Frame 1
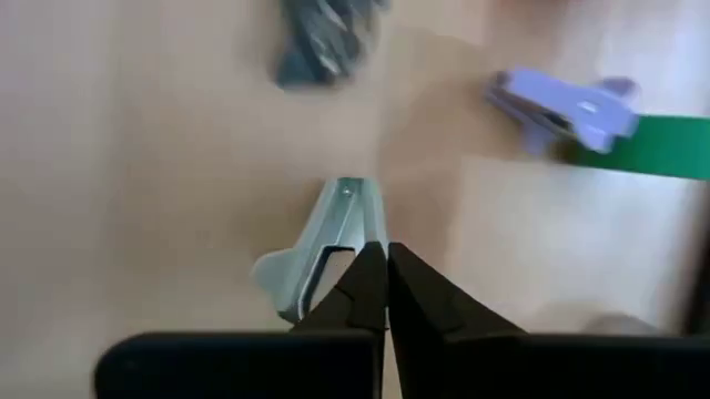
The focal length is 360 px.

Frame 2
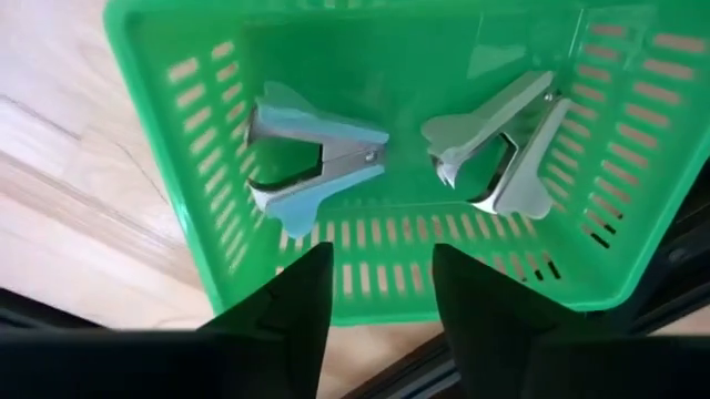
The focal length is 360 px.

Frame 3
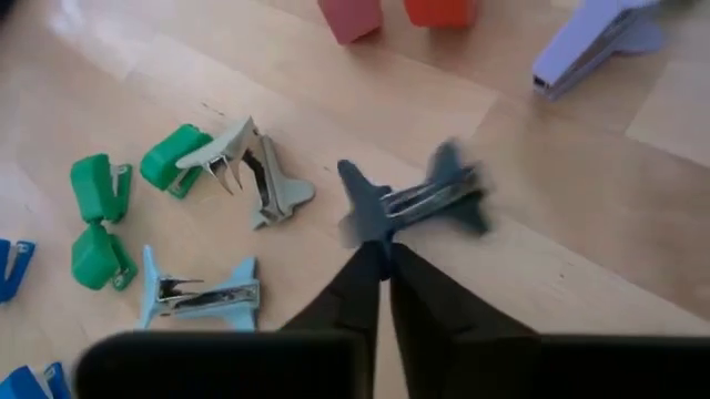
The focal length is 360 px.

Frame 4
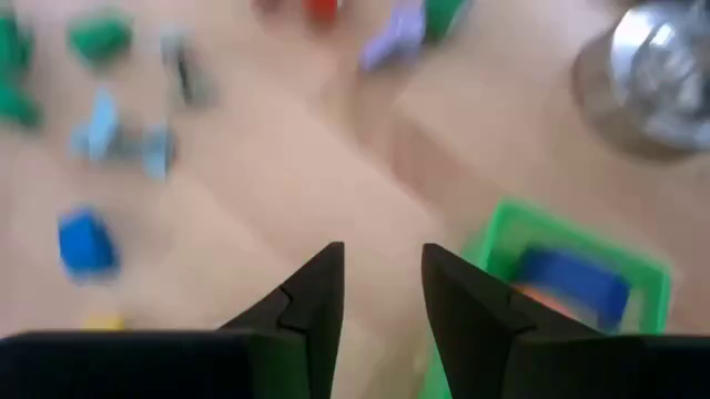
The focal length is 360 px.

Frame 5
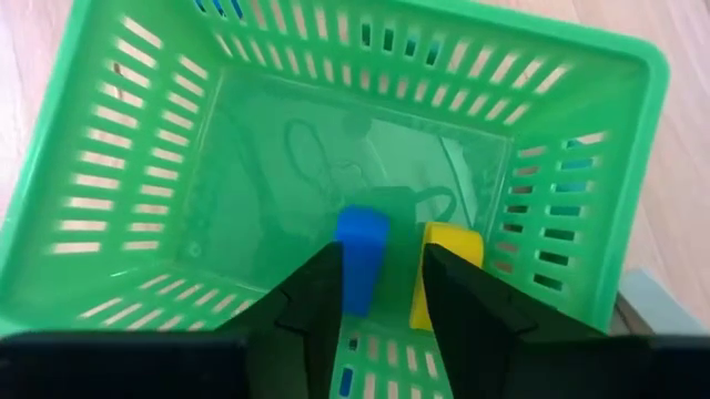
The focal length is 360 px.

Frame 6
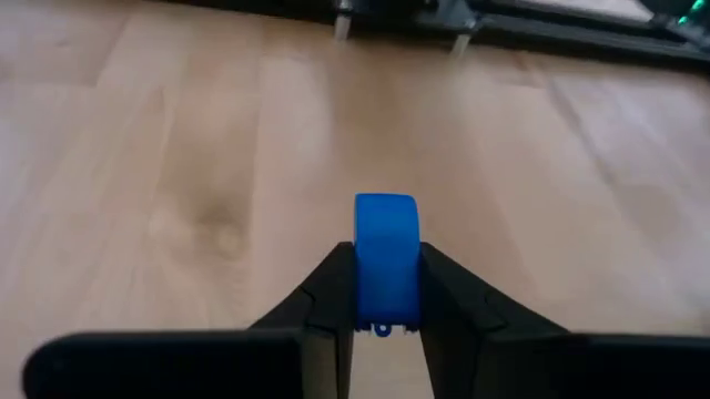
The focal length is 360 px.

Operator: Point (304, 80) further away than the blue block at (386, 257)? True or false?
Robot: true
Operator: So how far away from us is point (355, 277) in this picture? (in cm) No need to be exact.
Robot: approx. 9 centimetres
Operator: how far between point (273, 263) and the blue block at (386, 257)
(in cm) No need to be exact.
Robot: approx. 8 centimetres
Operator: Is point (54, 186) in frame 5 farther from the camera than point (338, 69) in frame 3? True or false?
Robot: false
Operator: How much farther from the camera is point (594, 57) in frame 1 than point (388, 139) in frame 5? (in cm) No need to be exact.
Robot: 4 centimetres
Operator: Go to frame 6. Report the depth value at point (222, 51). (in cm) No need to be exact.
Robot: approx. 25 centimetres
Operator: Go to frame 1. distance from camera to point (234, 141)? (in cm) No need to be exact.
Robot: approx. 12 centimetres
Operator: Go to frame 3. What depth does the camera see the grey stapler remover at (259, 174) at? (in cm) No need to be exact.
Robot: approx. 17 centimetres
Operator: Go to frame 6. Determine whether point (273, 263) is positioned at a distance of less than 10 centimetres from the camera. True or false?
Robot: false
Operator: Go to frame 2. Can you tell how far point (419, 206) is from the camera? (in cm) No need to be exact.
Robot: approx. 17 centimetres
